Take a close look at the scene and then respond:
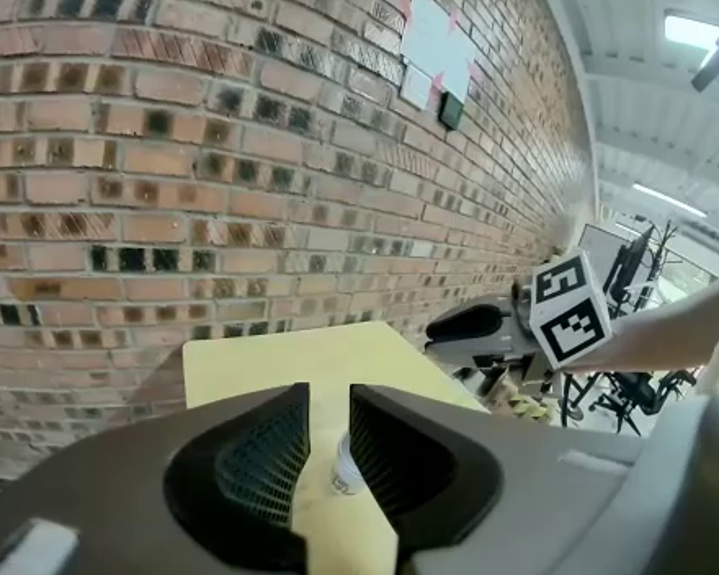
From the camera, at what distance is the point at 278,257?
1.679ft

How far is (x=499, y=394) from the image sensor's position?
1.48m

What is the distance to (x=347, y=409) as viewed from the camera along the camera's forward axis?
0.46m

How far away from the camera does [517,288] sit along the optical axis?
10.11 inches

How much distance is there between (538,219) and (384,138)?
5.151 ft

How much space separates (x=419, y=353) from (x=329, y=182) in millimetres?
538

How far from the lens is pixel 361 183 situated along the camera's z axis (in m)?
0.55

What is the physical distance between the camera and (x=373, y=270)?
0.72 metres

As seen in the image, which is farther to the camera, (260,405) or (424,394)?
(424,394)

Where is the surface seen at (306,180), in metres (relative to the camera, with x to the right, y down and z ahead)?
(-0.105, -0.219, 0.466)

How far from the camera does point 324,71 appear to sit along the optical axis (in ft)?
1.21

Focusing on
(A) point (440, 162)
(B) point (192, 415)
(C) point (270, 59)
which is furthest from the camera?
(A) point (440, 162)

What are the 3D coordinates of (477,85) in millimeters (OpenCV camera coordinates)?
(406, -637, 625)

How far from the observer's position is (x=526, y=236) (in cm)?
149.6

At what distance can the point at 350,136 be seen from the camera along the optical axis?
0.47 m

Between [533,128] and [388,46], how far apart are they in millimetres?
1011

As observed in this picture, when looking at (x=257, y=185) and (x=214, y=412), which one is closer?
(x=214, y=412)

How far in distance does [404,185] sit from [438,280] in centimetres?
46.9

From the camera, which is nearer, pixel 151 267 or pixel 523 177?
pixel 151 267

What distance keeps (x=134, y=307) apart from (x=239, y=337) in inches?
9.66

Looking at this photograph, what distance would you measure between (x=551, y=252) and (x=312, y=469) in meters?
2.97

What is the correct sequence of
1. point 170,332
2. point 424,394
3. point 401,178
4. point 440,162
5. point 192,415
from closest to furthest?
point 192,415
point 170,332
point 424,394
point 401,178
point 440,162

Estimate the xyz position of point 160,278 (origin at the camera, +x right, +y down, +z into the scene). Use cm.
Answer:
(-37.1, -1.2, 37.5)
